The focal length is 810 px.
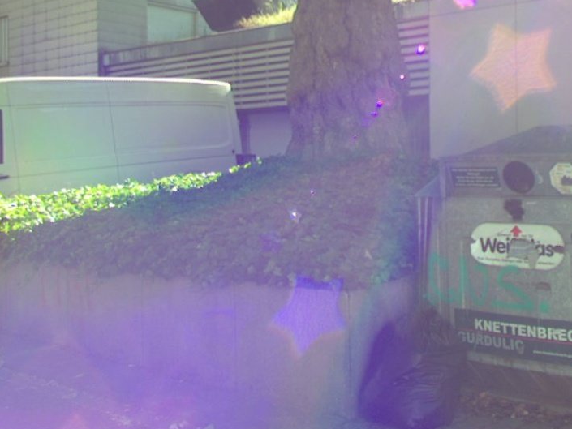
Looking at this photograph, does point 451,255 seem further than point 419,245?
No

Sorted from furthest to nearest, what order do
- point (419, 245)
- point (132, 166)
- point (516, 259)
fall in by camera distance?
1. point (132, 166)
2. point (419, 245)
3. point (516, 259)

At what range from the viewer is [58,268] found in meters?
6.76

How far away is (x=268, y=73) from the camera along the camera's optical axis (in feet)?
55.0

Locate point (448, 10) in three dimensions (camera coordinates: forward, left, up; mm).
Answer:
(13597, -2803, 3407)

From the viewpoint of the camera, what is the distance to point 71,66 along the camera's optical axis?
21.3 metres

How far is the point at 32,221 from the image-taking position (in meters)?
7.34

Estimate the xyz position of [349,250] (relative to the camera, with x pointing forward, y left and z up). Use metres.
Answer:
(5.19, -0.41, -0.22)

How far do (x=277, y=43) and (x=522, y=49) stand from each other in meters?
5.56

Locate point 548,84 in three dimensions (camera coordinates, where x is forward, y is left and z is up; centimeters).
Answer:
(1246, -414, 198)

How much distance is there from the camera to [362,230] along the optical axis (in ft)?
18.7

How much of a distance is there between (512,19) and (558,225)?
30.5 feet

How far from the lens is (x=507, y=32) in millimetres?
12876

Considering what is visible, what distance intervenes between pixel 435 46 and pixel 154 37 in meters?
10.4

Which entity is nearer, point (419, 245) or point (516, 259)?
point (516, 259)

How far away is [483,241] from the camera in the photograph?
469cm

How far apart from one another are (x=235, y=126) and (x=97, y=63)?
314 inches

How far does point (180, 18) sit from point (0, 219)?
15.9 metres

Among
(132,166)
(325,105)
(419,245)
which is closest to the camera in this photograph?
(419,245)

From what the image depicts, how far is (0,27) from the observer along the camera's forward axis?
2402 cm

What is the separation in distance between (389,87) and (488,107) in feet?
13.8

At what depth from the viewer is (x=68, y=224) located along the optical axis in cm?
712
